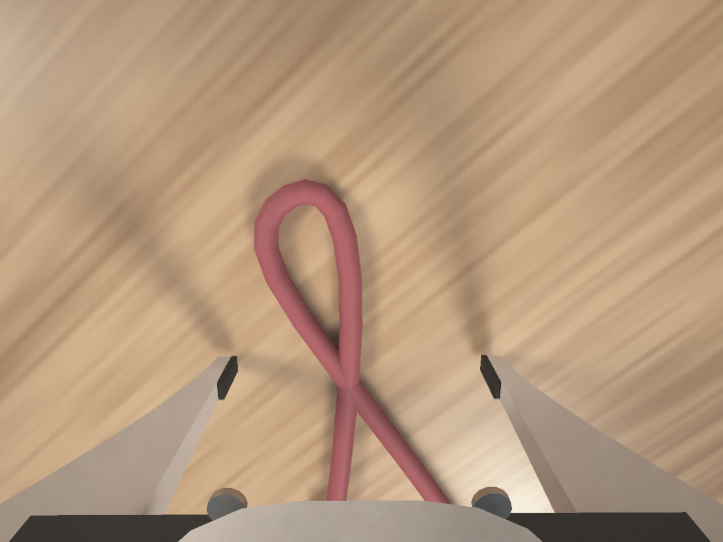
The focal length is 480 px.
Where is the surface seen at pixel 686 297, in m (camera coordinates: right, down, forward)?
(0.089, 0.007, 0.132)

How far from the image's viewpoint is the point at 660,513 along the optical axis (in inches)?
2.69

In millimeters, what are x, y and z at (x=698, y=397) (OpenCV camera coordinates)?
(99, 37, 141)

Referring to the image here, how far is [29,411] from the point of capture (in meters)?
0.144

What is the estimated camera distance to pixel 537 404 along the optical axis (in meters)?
0.110

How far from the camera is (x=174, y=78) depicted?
11.6 cm

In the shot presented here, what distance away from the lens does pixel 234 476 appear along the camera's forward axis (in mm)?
151

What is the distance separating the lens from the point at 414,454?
14.3cm

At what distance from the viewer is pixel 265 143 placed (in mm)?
120

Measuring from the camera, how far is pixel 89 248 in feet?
0.422

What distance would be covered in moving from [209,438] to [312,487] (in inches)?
1.41

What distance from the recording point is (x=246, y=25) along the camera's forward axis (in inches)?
4.43

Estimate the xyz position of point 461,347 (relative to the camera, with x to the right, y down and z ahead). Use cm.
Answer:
(2.8, 2.2, 13.7)
